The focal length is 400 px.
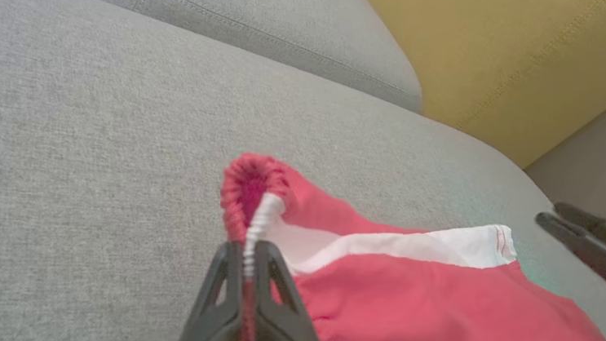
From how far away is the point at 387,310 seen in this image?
16.2 centimetres

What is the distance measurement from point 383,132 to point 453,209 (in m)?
0.103

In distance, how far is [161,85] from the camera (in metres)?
0.261

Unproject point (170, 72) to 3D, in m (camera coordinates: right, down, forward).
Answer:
(-0.093, -0.069, 0.279)

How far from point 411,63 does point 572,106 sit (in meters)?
0.320

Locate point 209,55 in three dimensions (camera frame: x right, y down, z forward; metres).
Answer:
(-0.076, -0.092, 0.330)

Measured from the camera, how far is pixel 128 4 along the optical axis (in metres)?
0.483

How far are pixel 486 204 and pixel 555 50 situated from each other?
433 mm

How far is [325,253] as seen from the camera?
6.19 inches

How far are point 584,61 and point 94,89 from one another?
83.3 cm

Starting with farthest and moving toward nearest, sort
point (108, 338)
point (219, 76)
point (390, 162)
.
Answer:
point (390, 162) > point (219, 76) > point (108, 338)

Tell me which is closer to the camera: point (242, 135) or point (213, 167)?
point (213, 167)

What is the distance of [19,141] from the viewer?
0.548 feet

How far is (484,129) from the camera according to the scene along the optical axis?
84.8 cm

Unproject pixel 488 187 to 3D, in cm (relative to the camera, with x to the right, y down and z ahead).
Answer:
(22.2, 2.2, 51.4)

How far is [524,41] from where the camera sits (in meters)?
0.736

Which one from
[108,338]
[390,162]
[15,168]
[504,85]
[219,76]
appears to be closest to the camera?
[108,338]

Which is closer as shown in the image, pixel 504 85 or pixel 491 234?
pixel 491 234

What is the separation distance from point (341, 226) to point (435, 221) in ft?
0.687

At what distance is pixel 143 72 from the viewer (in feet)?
0.854

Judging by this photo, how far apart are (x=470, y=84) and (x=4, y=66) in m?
0.748

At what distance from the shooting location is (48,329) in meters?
0.124

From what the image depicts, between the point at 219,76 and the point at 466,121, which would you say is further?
the point at 466,121
